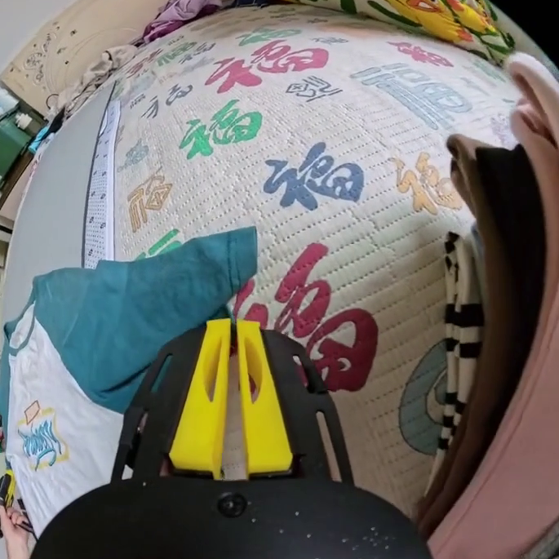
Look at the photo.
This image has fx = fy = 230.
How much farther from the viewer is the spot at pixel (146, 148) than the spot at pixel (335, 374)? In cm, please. 17.3
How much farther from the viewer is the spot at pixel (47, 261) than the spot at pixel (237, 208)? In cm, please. 7.5
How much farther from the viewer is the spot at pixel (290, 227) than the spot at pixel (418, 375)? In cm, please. 6.0
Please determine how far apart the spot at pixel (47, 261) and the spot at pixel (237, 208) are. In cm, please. 43.0
